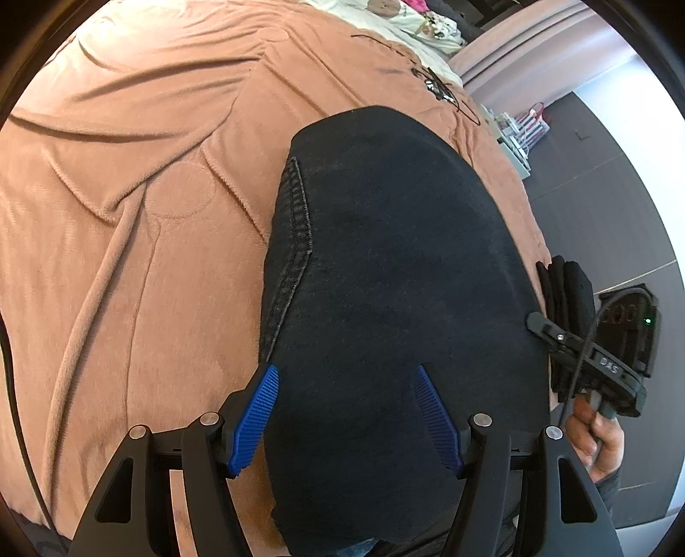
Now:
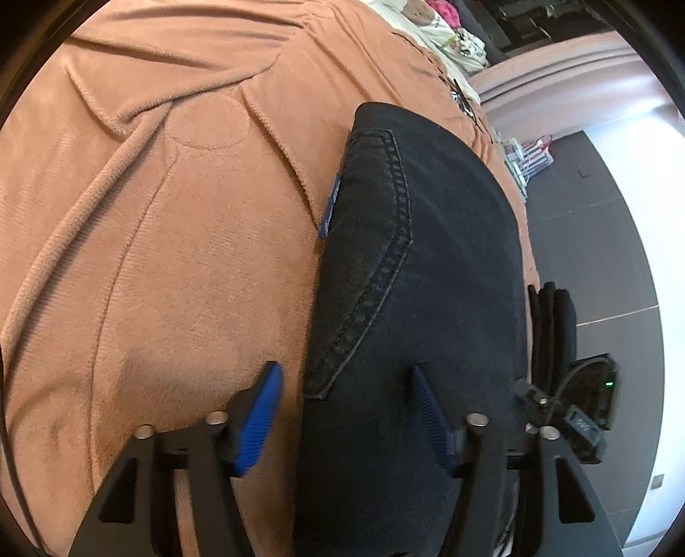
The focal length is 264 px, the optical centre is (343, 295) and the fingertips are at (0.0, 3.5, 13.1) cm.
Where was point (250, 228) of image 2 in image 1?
[227, 278]
